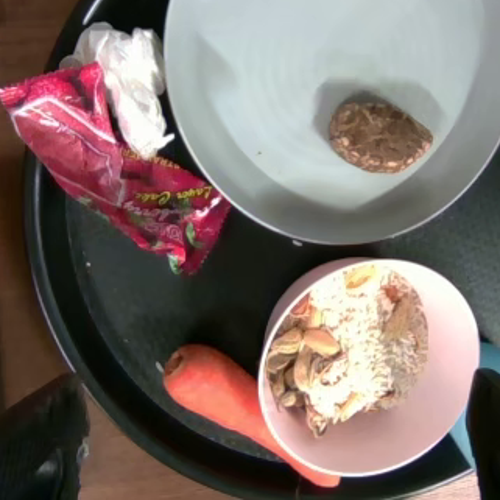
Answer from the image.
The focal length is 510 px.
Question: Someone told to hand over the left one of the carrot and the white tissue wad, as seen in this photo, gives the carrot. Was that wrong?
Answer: yes

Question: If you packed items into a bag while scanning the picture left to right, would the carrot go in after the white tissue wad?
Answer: yes

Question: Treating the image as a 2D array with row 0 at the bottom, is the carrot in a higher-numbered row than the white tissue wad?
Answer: no

